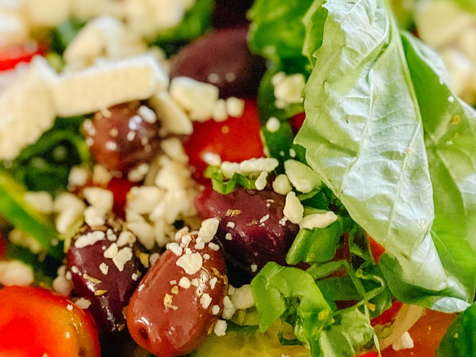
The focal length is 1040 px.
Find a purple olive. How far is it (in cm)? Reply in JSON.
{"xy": [106, 272], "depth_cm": 20.9}
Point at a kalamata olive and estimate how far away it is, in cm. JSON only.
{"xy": [179, 299], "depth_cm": 19.9}
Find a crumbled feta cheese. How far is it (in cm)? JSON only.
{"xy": [107, 84], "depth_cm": 22.8}
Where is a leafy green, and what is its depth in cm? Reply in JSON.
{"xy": [397, 147], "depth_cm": 19.7}
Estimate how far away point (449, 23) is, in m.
0.27
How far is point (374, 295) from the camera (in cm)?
20.4
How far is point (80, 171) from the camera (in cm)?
23.6
